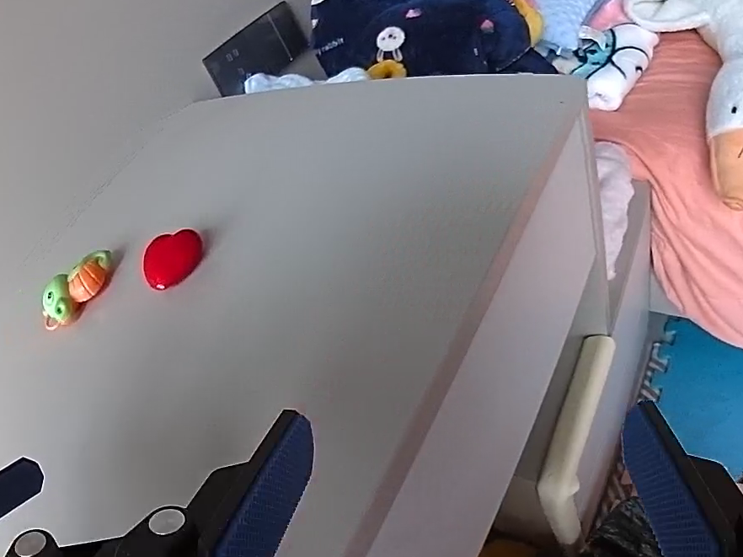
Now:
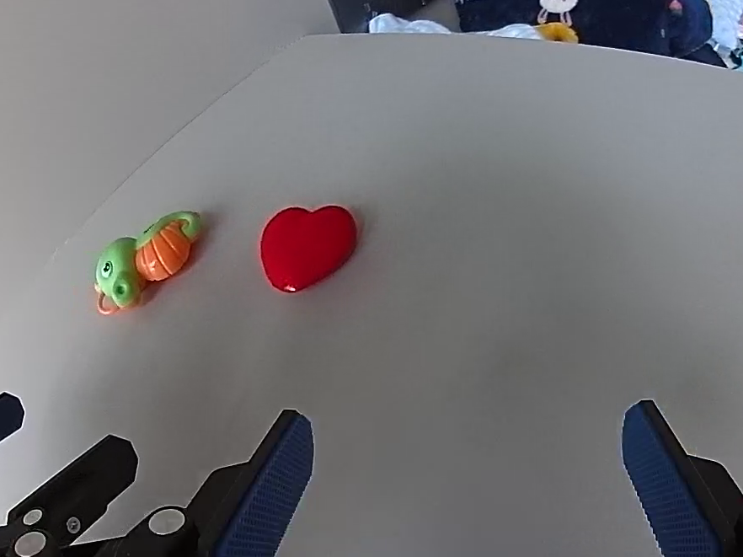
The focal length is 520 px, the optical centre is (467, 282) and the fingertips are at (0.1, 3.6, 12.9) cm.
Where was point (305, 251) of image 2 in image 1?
[170, 264]
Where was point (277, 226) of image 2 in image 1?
[153, 249]
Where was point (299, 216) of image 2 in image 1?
[166, 240]
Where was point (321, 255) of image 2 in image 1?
[178, 263]
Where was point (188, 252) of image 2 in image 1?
[104, 278]
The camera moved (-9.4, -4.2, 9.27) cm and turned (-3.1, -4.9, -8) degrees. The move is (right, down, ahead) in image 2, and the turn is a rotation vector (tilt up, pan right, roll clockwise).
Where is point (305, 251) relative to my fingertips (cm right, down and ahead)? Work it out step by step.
In image 1: (170, 264)
Lens distortion: too large to triangulate
Depth by eye ≈ 22.3 cm
Right of the camera ≈ -7.2 cm
Down from the camera ≈ -1.4 cm
Offset = (right, down, depth) - fingertips = (-7.2, -1.4, 22.3) - (0.1, 3.6, 12.9) = (-7.3, -5.0, 9.4) cm
Between the fingers? no
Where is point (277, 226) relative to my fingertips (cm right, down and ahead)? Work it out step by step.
In image 1: (153, 249)
Lens distortion: too large to triangulate
Depth by eye ≈ 23.2 cm
Right of the camera ≈ -8.9 cm
Down from the camera ≈ -2.7 cm
Offset = (right, down, depth) - fingertips = (-8.9, -2.7, 23.2) - (0.1, 3.6, 12.9) = (-9.0, -6.3, 10.3) cm
Between the fingers? no
